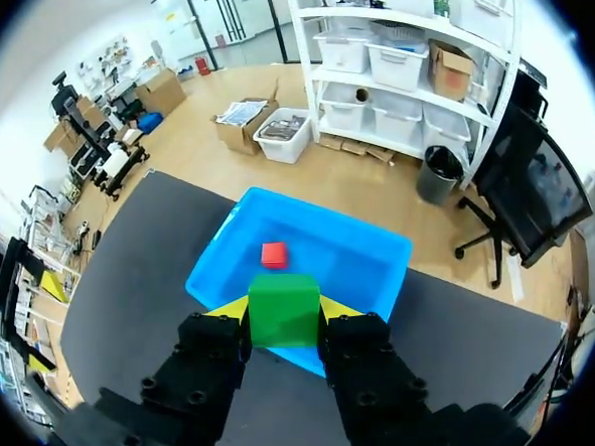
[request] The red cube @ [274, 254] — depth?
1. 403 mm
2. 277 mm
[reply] 2
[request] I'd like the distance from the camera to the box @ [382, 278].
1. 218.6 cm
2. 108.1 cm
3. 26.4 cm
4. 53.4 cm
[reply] 3
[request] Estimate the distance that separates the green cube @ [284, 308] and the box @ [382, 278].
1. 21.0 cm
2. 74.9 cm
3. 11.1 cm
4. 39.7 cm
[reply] 1
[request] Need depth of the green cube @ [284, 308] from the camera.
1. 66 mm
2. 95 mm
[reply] 2
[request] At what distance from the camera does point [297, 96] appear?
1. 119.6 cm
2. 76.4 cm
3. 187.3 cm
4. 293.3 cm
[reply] 3
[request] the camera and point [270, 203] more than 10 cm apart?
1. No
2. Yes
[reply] 2
